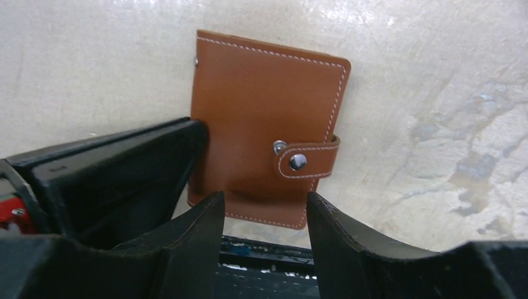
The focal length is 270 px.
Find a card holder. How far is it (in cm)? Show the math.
Position in the image: (268, 106)
Endpoints: (244, 219), (275, 44)
Size in the image = sqrt((275 - 244)^2 + (219 - 44)^2) = 178 px
Real size: about 10.3 cm
Distance = focal length * real size / size in the image = 270 * 10.3 / 178 = 15.6 cm
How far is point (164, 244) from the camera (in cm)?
7.4
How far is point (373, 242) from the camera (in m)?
0.079
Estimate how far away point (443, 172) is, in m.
0.173
